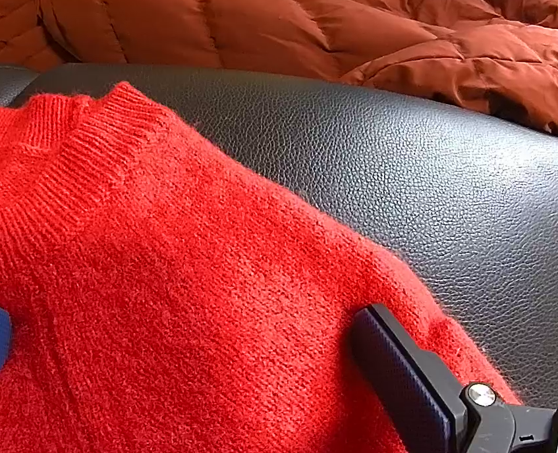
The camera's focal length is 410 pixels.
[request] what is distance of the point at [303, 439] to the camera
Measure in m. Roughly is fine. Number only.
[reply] 0.10
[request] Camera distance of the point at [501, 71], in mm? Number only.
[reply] 223
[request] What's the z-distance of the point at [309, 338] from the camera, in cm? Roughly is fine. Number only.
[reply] 12
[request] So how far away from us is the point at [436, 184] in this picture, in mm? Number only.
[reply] 167
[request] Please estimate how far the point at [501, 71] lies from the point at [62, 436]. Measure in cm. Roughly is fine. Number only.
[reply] 29
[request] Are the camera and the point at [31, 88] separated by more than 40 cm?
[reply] no
